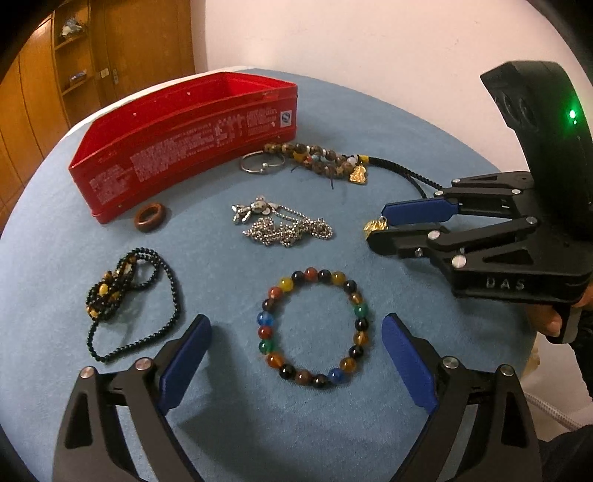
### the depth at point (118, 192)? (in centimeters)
Approximately 15 centimeters.

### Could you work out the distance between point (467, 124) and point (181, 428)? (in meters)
Approximately 0.64 meters.

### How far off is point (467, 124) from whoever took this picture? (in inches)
Approximately 14 inches.

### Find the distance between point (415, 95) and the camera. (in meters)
Approximately 0.42 meters.

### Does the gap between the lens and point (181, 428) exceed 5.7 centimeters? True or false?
True.

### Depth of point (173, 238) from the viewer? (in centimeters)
Approximately 15 centimeters.

